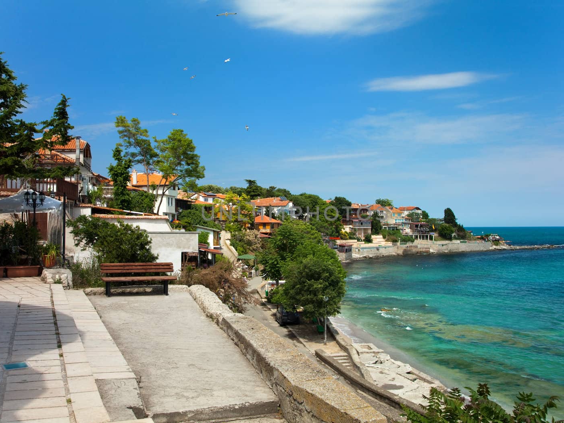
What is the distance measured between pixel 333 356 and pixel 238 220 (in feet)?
131

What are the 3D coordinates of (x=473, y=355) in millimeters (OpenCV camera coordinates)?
(11573, 8695, 25280)

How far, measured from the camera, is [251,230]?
199 ft

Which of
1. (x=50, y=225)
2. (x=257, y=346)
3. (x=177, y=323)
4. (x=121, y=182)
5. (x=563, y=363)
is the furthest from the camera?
(x=121, y=182)

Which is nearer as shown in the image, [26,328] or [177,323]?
[26,328]

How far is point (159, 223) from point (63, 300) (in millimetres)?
16365

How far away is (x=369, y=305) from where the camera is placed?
38.9 metres

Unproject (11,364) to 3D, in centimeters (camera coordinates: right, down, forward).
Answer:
(-297, 168, 473)

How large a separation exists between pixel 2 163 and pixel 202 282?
24.1ft

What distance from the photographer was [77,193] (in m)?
25.6

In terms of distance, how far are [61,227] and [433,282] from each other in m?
49.1

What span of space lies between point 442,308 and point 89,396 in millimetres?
40074

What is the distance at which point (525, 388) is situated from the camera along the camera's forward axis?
66.9 ft

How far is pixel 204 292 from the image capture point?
10.3 m

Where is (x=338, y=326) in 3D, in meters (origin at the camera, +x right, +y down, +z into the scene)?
(4.01, 8.15, 29.92)

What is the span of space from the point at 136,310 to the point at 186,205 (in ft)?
167

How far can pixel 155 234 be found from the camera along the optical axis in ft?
66.6

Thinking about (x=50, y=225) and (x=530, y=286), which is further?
(x=530, y=286)

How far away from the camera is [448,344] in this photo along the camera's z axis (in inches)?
1072

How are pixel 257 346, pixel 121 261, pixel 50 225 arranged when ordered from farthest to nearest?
pixel 50 225 > pixel 121 261 > pixel 257 346

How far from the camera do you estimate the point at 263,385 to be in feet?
16.6

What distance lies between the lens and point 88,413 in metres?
3.56
